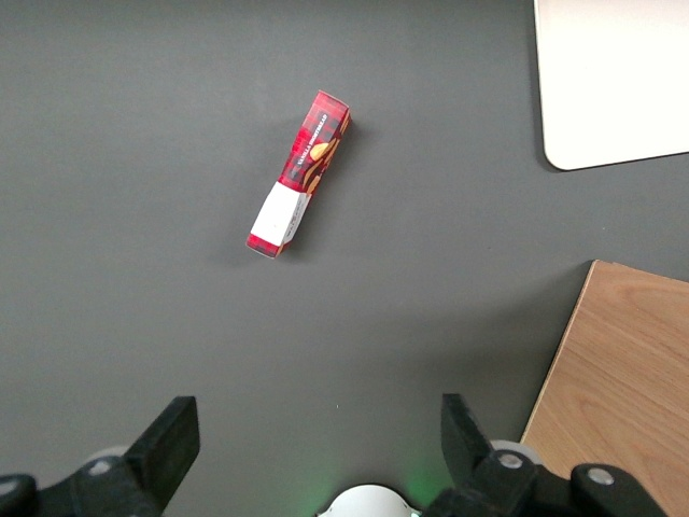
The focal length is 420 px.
> Need depth of the surface at (170, 71) from the camera.
A) 145.4 cm
B) 92.6 cm
C) 37.6 cm
D) 59.0 cm
D
> How long would a straight line from the surface at (379, 392) to the surface at (170, 71) be?
A) 57.2 cm
B) 21.7 cm
C) 13.4 cm
D) 35.2 cm
A
> How far is the surface at (263, 19) located from the surface at (407, 145)?
A) 15.4 cm
B) 8.9 cm
C) 26.5 cm
D) 45.8 cm
C
> What distance separates the surface at (454, 287) from the surface at (626, 444)?
A) 91.7 cm
B) 50.8 cm
C) 165.6 cm
D) 28.1 cm
D
